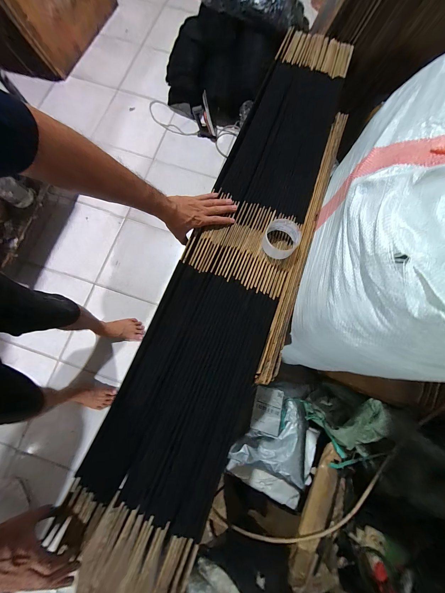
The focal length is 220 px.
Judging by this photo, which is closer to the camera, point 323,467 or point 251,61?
point 323,467

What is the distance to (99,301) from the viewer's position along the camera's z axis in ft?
3.620

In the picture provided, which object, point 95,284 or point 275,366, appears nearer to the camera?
point 275,366

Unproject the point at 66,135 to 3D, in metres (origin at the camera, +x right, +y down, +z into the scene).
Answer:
(-0.204, -0.211, 0.282)

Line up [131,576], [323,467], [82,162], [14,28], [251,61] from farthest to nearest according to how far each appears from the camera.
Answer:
1. [14,28]
2. [251,61]
3. [323,467]
4. [131,576]
5. [82,162]

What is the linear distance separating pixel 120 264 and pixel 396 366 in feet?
3.958

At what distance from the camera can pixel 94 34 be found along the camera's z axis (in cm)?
144.2

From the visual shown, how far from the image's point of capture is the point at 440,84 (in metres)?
0.345

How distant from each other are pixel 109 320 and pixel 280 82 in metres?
1.140

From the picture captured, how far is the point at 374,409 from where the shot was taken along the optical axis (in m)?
0.644

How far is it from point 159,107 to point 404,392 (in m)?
1.857

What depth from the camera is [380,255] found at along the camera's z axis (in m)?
0.270

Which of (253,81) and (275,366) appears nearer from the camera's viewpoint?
(275,366)

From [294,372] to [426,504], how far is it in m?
0.493

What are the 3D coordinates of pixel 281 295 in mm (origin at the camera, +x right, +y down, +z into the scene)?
(137, -2, 504)

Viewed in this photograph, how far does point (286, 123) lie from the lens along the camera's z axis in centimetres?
62.8

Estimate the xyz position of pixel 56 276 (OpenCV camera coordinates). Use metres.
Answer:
(-0.867, -0.105, 1.131)

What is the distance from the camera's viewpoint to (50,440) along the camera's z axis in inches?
39.39

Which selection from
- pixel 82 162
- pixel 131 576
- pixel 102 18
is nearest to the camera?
pixel 82 162

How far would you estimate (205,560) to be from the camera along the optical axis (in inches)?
22.80

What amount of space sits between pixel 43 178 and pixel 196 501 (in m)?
0.624

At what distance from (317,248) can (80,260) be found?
119.9 cm

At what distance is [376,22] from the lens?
2.484 feet
